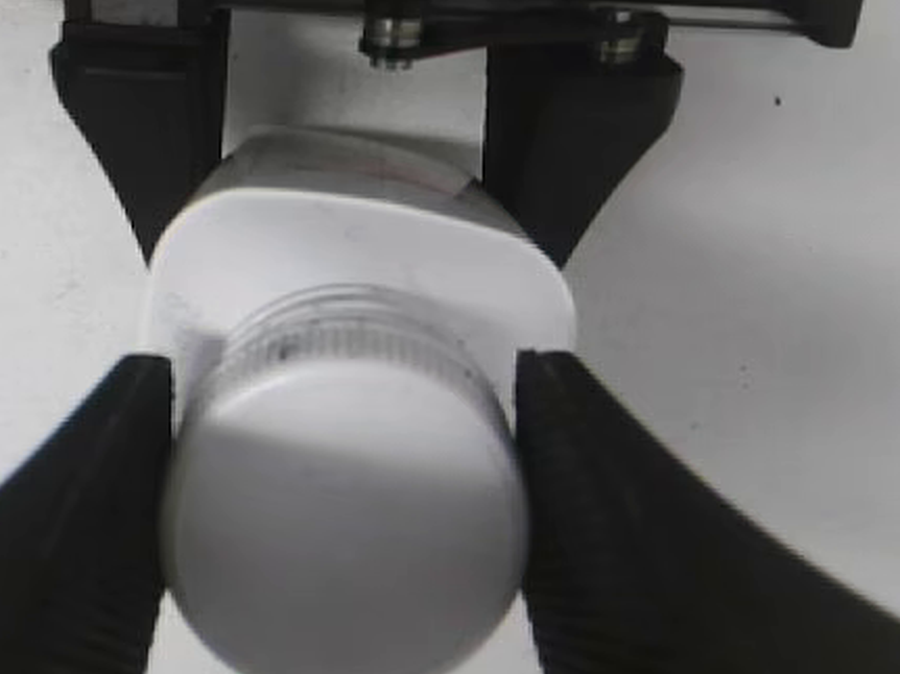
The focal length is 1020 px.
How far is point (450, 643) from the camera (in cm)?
10.6
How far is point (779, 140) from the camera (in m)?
0.215
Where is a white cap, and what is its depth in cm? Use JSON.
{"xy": [345, 524], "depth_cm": 10.4}
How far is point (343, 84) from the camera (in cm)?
21.1
